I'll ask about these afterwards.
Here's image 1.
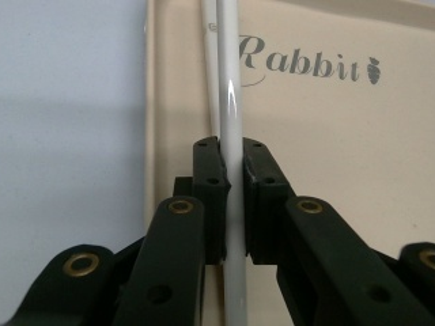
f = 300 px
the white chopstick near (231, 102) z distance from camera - 96 millimetres.
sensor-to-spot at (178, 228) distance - 64 millimetres.
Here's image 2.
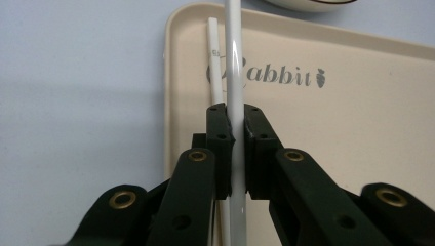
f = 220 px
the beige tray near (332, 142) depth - 159 millimetres.
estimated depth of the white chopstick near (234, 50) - 99 millimetres.
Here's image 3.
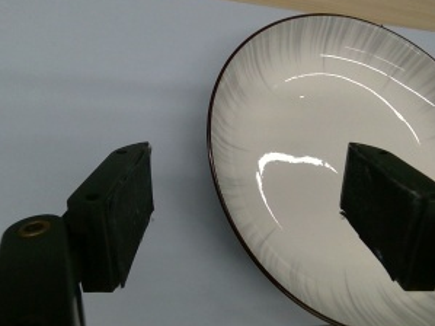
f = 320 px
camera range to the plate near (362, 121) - 207 millimetres.
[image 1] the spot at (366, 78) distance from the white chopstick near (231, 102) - 104 millimetres.
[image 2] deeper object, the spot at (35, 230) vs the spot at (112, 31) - The spot at (112, 31).
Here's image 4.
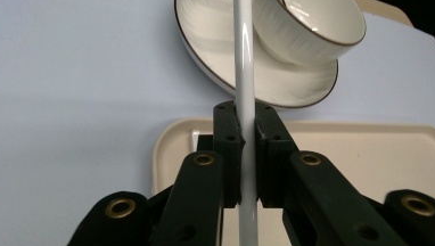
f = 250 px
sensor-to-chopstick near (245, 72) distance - 97 millimetres.
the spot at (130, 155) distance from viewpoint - 177 millimetres.
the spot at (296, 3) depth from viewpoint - 271 millimetres.
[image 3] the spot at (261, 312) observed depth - 158 millimetres.
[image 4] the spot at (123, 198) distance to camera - 62 millimetres.
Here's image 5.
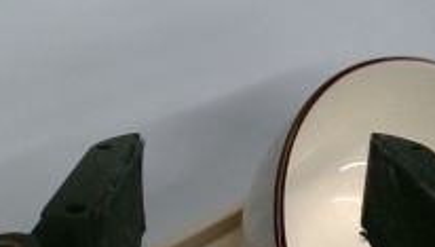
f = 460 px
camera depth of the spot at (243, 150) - 186 millimetres.
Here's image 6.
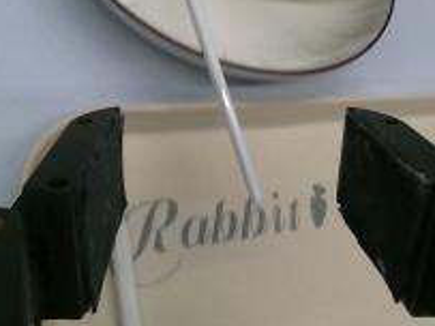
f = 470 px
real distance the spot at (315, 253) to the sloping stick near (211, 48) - 97 millimetres.
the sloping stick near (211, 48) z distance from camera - 182 millimetres.
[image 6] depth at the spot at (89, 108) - 193 millimetres.
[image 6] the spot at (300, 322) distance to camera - 189 millimetres.
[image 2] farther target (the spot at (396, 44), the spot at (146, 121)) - The spot at (396, 44).
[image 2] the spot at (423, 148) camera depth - 185 millimetres.
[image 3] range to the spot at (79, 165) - 162 millimetres.
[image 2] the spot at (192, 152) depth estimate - 75 millimetres.
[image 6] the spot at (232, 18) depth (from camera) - 233 millimetres.
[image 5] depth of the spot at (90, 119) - 169 millimetres.
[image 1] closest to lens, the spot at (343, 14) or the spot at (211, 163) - The spot at (211, 163).
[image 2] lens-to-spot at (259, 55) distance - 170 millimetres.
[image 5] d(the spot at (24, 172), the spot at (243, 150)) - 82 millimetres.
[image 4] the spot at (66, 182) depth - 155 millimetres.
